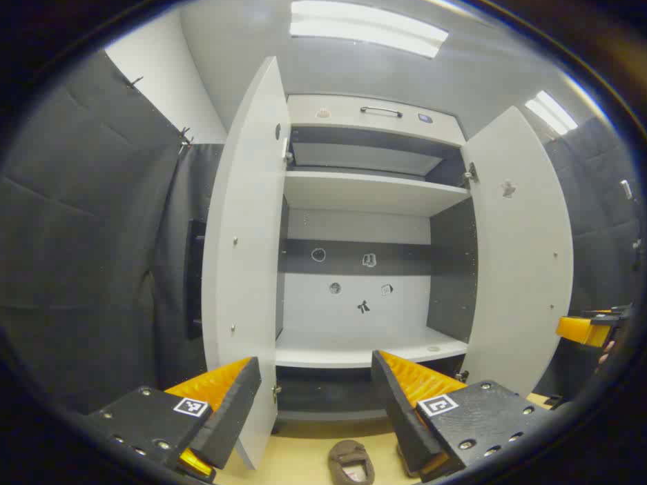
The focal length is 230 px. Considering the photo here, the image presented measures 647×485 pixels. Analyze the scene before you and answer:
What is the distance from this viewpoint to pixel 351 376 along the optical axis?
625 mm

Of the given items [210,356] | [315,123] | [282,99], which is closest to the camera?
[210,356]

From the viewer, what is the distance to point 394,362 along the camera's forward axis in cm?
12.1

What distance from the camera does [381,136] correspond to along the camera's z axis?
52.1cm

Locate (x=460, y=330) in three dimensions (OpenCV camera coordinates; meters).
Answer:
(0.372, 0.261, 0.463)

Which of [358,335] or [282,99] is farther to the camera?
[358,335]

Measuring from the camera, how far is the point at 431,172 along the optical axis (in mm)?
668

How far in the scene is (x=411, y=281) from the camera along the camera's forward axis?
2.215 feet

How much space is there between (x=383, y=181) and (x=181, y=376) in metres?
1.233

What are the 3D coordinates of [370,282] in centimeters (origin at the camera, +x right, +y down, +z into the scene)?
(14.7, 14.1, 66.6)

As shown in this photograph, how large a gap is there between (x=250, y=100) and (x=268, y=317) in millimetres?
382

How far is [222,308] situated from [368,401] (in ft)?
1.865

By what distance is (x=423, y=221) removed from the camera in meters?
0.704

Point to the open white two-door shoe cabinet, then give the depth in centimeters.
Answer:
(369, 192), 54.6 centimeters

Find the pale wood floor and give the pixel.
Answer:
(295, 457)

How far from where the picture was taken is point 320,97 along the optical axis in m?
0.508

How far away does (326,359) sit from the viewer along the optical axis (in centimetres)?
41.3

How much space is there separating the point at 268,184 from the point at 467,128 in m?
0.641

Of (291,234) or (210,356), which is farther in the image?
(291,234)
